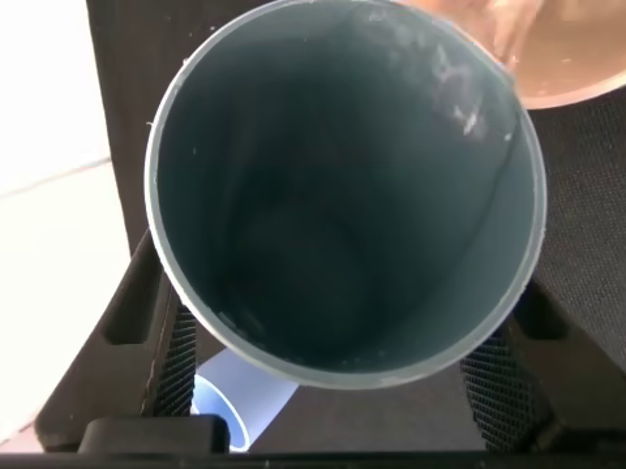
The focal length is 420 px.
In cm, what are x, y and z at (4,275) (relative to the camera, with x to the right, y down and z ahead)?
(-36.6, 4.9, 46.7)

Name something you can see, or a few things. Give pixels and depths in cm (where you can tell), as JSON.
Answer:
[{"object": "teal-green cup", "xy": [344, 196]}, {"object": "cream-white cup", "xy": [599, 52]}, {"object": "light blue cup", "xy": [240, 407], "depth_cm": 32.4}]

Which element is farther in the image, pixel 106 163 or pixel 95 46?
pixel 106 163

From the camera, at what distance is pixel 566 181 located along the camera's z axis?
202mm

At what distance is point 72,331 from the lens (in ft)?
1.931

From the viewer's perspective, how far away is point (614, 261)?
0.674 ft

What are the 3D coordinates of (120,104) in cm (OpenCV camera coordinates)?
(-19.7, -13.3, 41.3)

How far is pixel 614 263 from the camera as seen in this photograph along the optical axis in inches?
8.11

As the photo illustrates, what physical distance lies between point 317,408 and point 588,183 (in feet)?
1.111

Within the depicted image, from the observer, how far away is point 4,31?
0.351 m

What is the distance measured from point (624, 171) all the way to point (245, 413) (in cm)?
28.4

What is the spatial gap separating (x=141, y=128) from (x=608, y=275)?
15.35 inches

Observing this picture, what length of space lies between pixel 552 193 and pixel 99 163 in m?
0.470

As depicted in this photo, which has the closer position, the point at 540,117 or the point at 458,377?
the point at 540,117

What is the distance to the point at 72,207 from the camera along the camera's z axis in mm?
491

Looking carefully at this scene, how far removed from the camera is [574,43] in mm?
160

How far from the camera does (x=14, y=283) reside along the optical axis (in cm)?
48.2

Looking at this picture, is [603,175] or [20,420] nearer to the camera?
[603,175]
